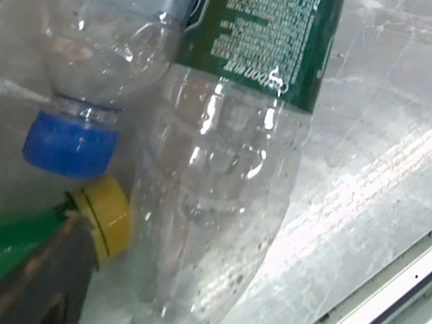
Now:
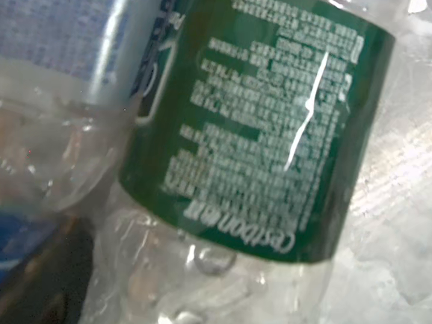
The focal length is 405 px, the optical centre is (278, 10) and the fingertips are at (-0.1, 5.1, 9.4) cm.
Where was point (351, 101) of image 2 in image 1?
[320, 12]
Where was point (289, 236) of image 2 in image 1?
[285, 84]
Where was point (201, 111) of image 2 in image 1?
[233, 11]
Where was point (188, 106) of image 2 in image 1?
[225, 10]
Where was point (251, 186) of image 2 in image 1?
[264, 51]
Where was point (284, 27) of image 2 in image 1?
out of view
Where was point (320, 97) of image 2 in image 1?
[303, 5]
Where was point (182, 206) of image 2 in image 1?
[223, 64]
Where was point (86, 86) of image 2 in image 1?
[164, 2]
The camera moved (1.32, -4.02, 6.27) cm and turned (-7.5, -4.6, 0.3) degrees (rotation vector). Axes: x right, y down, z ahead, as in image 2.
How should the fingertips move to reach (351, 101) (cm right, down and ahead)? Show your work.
Same point in image 1: (320, 12)
Lens distortion: small
With the camera's turn undone = (320, 12) rotated by (7.5, 4.6, -0.3) degrees = (354, -42)
Parallax in y = -42 - 101 = -143 px
Pixels from centre = -42 - 10 = -52 px
Depth = (focal length · move down - pixels from centre · move ahead) / parallax = (405 · (-4.02) - (-52) · 6.27) / (-143) = (-1628.1 - (-326.04)) / (-143) = -1302.06 / (-143) = 9.1 cm
Right of the camera = (x - centre x) · depth / focal length = (351 - 278) · 9.1 / 405 = 1.6 cm
Down from the camera = (y - centre y) · depth / focal length = (101 - 10) · 9.1 / 405 = 2.0 cm
From the fingertips = (right, down, depth) - fingertips = (1.6, 2.0, 9.1) - (-0.1, 5.1, 9.4) = (1.7, -3.1, -0.3) cm
Would closing now pinch that exact spot? no
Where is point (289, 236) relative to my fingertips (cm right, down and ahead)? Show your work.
Same point in image 1: (285, 84)
Lens distortion: small
With the camera's turn undone = (285, 84) rotated by (7.5, 4.6, -0.3) degrees = (318, 30)
Parallax in y = 30 - 236 = -206 px
Pixels from centre = 30 - 10 = 20 px
Depth = (focal length · move down - pixels from centre · move ahead) / parallax = (405 · (-4.02) - 20 · 6.27) / (-206) = (-1628.1 - 125.4) / (-206) = -1753.5 / (-206) = 8.5 cm
Right of the camera ≈ 0.2 cm
Down from the camera ≈ 4.4 cm
From the fingertips = (right, down, depth) - fingertips = (0.2, 4.4, 8.5) - (-0.1, 5.1, 9.4) = (0.3, -0.7, -0.9) cm
Would closing now pinch that exact spot? yes
